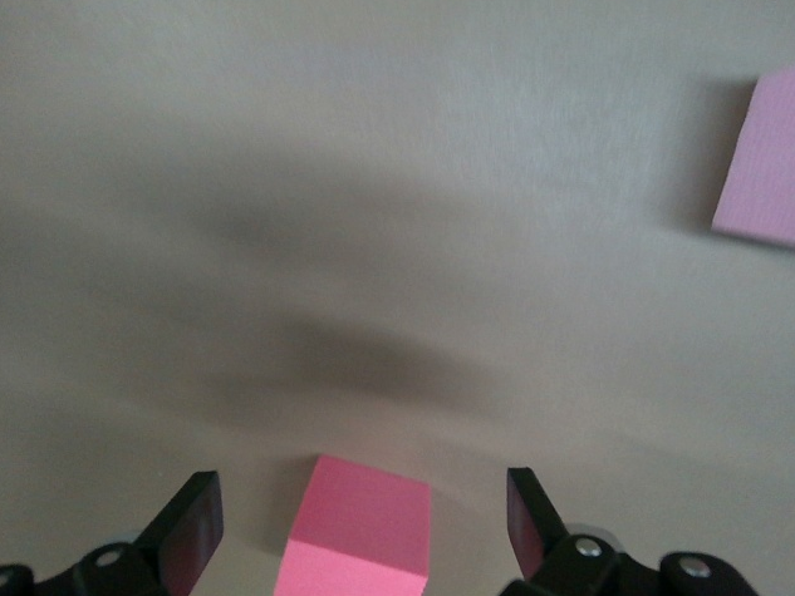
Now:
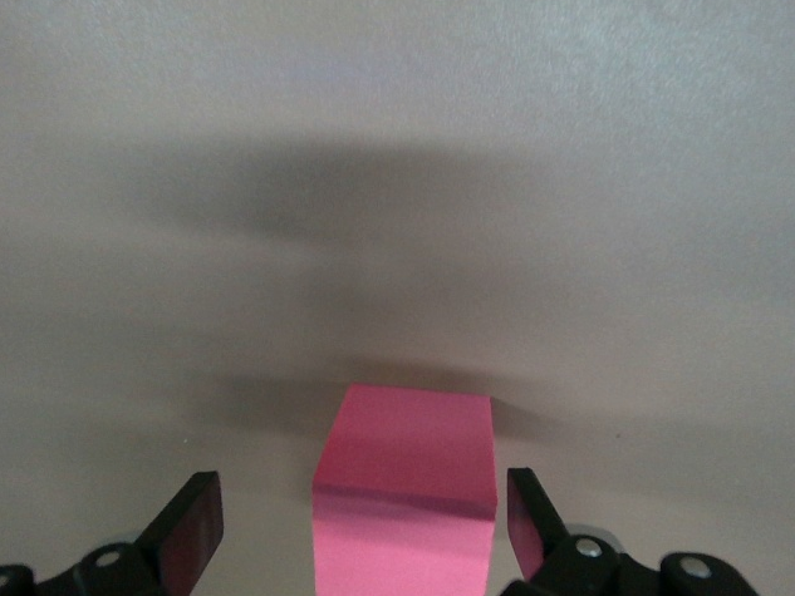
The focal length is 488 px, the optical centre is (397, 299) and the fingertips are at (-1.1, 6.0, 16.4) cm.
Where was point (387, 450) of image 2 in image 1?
[348, 520]
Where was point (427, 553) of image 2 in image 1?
out of view
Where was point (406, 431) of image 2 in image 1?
[363, 505]
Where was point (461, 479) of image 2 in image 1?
[405, 551]
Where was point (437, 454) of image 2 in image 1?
[386, 530]
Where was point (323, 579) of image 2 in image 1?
out of view
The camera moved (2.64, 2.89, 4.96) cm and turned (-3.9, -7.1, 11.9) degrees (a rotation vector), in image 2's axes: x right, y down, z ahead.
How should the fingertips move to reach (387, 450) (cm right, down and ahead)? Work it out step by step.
Match in image 1: (348, 520)
Lens distortion: small
With the camera's turn undone = (348, 520) rotated by (3.9, 7.1, -11.9) degrees = (451, 480)
Parallax in x = 451 - 387 = 64 px
Pixels from centre = 451 - 397 = 54 px
Depth = (focal length × move right - pixels from centre × move ahead) / parallax = (488 × 2.64 - 54 × 4.96) / 64 = (1288.32 - 267.84) / 64 = 1020.48 / 64 = 15.9 cm
Right of the camera = (x - centre x) × depth / focal length = (387 - 397) × 15.9 / 488 = -0.3 cm
Down from the camera = (y - centre y) × depth / focal length = (450 - 299) × 15.9 / 488 = 4.9 cm
Offset = (right, down, depth) - fingertips = (-0.3, 4.9, 15.9) - (-1.1, 6.0, 16.4) = (0.8, -1.1, -0.5) cm
Would closing now pinch that exact spot? maybe
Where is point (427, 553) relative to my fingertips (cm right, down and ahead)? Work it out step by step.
Match in image 1: out of view, so can't triangulate
Depth ≈ 14.4 cm
Right of the camera = (x - centre x) × depth / focal length = (427 - 397) × 14.4 / 488 = 0.9 cm
Down from the camera = (y - centre y) × depth / focal length = (553 - 299) × 14.4 / 488 = 7.5 cm
Offset = (right, down, depth) - fingertips = (0.9, 7.5, 14.4) - (-1.1, 6.0, 16.4) = (2.0, 1.5, -2.0) cm
Would closing now pinch that exact spot? maybe
